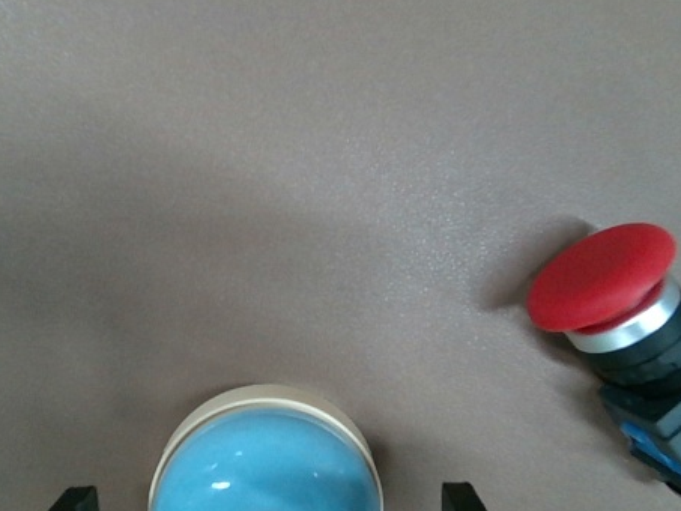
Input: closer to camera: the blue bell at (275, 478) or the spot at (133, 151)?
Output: blue bell at (275, 478)
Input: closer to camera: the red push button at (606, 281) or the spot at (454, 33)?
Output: red push button at (606, 281)
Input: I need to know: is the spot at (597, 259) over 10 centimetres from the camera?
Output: Yes.
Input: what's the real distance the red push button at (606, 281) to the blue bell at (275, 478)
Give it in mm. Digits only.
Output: 92
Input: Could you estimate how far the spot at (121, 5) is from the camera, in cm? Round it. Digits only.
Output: 16
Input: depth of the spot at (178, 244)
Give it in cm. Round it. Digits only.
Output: 16
